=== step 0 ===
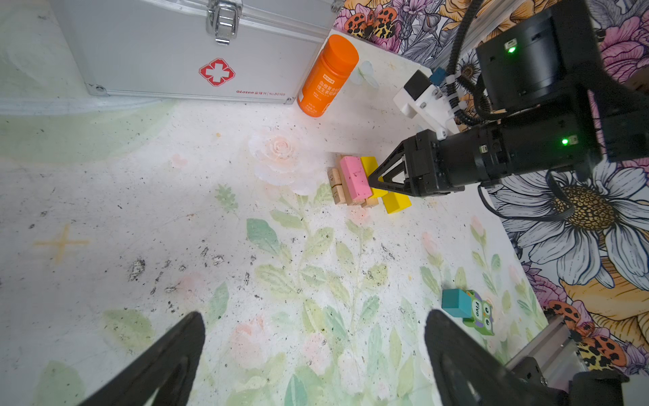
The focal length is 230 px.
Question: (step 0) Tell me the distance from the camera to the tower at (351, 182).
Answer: 328 mm.

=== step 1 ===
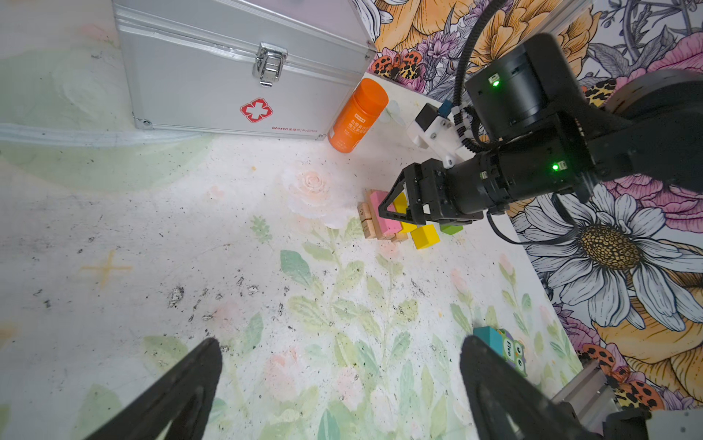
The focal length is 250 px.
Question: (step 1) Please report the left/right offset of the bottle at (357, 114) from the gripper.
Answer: Right by 27 mm.

